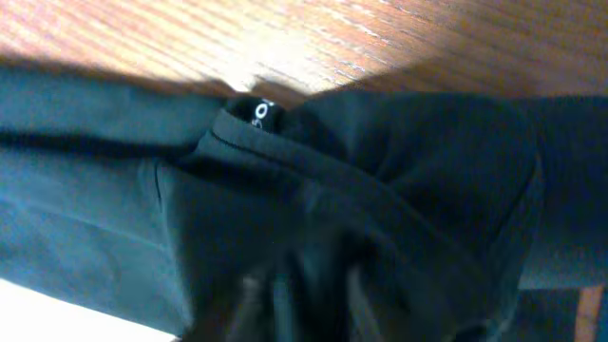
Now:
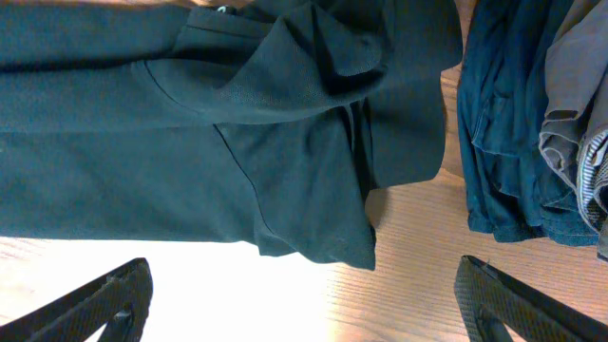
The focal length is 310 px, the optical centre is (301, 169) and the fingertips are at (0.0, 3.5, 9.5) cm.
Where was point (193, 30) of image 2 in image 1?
[217, 142]
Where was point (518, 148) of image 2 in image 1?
out of view
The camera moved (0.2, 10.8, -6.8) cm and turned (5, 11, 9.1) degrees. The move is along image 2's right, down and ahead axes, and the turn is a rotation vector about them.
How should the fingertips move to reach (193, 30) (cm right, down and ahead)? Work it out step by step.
Same point in image 1: (217, 142)
Lens distortion: small
With the camera's turn undone = (217, 142) rotated by (-5, -11, -9.1) degrees = (148, 188)
Shift in y = 188 - 30 = 158 px
Pixels from centre = 188 - 169 = 19 px
Depth = (focal length × move down - pixels from centre × move ahead) / shift = (310 × 10.8 - 19 × (-6.8)) / 158 = (3348 - (-129.2)) / 158 = 3477.2 / 158 = 22.0 cm
Right of the camera = (x - centre x) × depth / focal length = (193 - 301) × 22.0 / 310 = -7.7 cm
Down from the camera = (y - centre y) × depth / focal length = (30 - 169) × 22.0 / 310 = -9.9 cm
From the fingertips = (right, down, depth) - fingertips = (-7.7, -9.9, 22.0) - (0.0, 3.5, 9.5) = (-7.7, -13.4, 12.5) cm
Would the fingertips close on that exact spot? no
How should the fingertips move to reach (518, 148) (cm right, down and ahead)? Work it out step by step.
Same point in image 1: out of view, so can't triangulate
Estimated depth ≈ 22.4 cm
Right of the camera ≈ 15.9 cm
Down from the camera ≈ -1.5 cm
From the fingertips = (right, down, depth) - fingertips = (15.9, -1.5, 22.4) - (0.0, 3.5, 9.5) = (15.9, -5.0, 12.9) cm
Would the fingertips close on that exact spot? no
